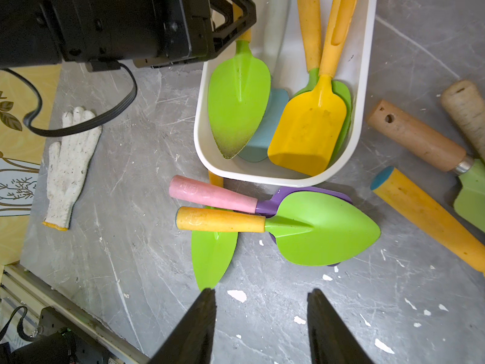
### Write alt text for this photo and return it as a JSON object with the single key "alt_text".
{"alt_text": "Colourful garden trowels in and around a white tub on a scuffed grey surface, with a robot gripper in view."}

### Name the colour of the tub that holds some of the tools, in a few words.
White

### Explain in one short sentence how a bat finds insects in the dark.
Many bats make high-pitched calls and listen for the echoes that bounce off insects.

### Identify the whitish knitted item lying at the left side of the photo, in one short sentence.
It is a work glove.

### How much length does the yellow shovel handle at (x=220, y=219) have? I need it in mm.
99 mm

